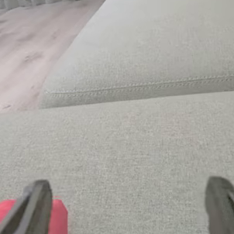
real distance point (93, 129) to point (156, 162) (cm): 9.9
real distance point (149, 206) to point (2, 31) (cm): 295.0
real distance point (47, 144) to point (4, 56) (cm): 207.5
further back: point (169, 184) or point (4, 56): point (4, 56)
less depth (point (149, 206) vs point (47, 144)): point (149, 206)
point (93, 129) depth from viewpoint (cm): 39.4
point (156, 162) depth (cm): 31.7
point (2, 31) distance to camera (cm): 299.0
